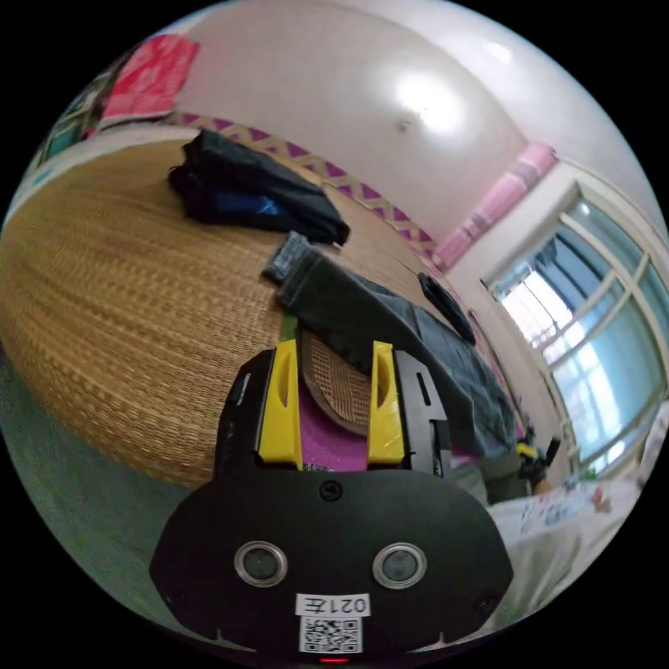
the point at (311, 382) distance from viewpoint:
0.208m.
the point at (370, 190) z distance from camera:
1.551m.
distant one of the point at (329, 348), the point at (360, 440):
The point at (329, 348).
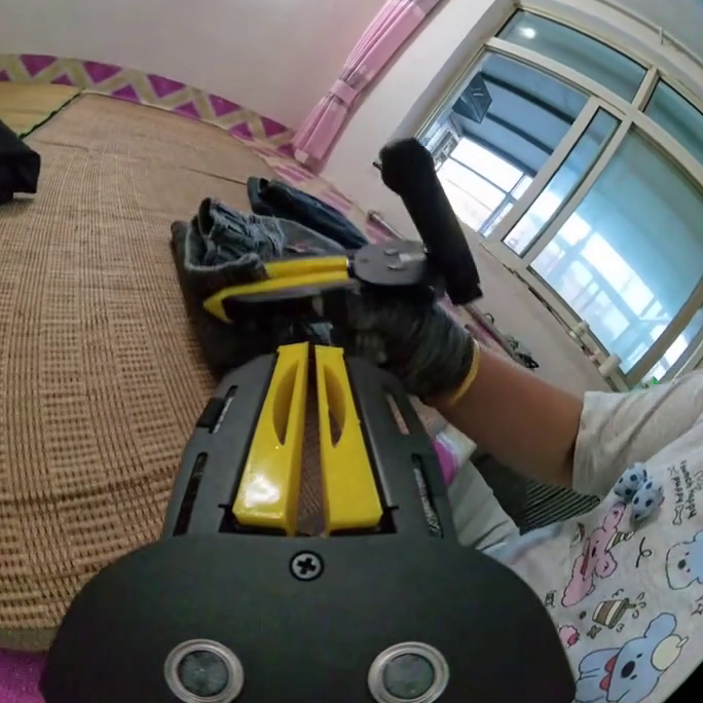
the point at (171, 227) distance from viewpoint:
0.289m.
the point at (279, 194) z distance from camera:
0.570m.
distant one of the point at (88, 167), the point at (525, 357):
The point at (525, 357).
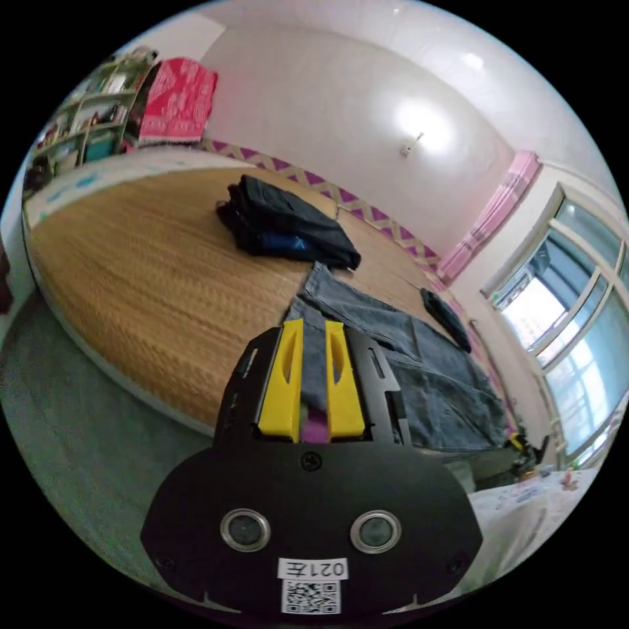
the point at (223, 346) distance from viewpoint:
0.222m.
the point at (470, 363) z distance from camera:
0.647m.
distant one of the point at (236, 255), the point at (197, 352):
The point at (236, 255).
